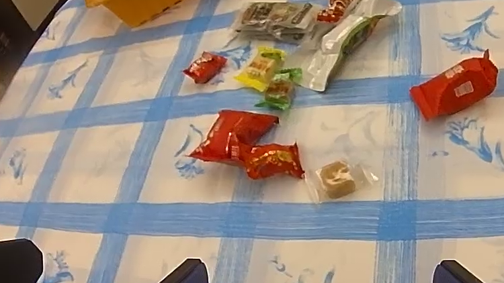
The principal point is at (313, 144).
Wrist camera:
pos of the red pouch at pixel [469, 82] relative to cam, x right, y down, z forward, in millimetres
=> (106, -47, 347)
